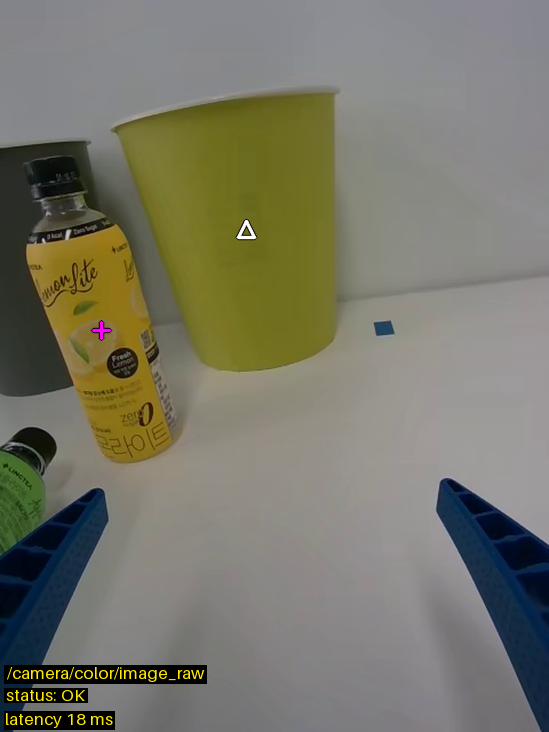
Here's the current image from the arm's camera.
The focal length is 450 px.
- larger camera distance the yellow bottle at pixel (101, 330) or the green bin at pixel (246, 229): the green bin
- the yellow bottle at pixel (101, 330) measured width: 2.4 in
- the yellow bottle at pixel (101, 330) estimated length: 8.0 in
